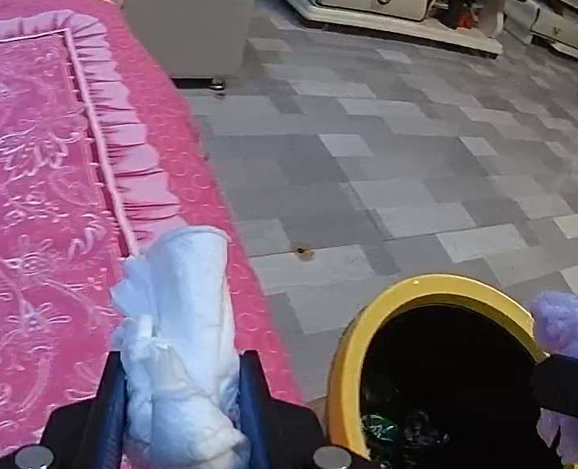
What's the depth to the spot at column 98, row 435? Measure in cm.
Looks like 8.2 centimetres.
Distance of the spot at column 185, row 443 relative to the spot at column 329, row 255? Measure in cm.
roughly 100.3 centimetres
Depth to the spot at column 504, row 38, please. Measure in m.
The camera is 2.941 metres from the spot at column 504, row 38.
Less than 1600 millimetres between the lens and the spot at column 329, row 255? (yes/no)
yes
